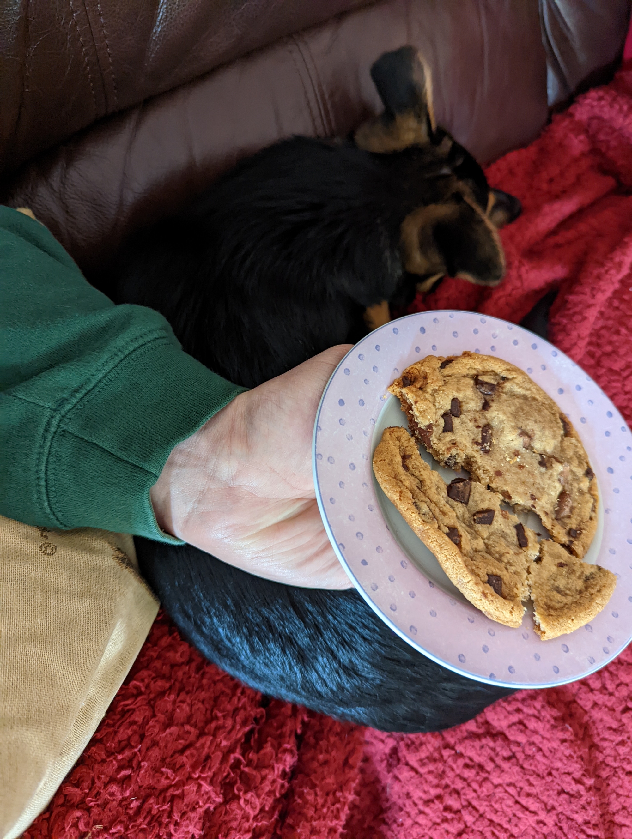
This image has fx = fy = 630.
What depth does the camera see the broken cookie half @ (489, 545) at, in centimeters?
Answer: 26.4 centimeters
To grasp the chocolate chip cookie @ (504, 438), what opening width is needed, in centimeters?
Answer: 5.0 centimeters
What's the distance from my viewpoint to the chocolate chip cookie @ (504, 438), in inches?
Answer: 11.3 inches
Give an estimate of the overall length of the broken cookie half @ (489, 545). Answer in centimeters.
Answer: 11.0 centimeters
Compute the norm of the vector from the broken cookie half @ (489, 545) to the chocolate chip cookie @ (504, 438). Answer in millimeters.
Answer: 51 millimeters
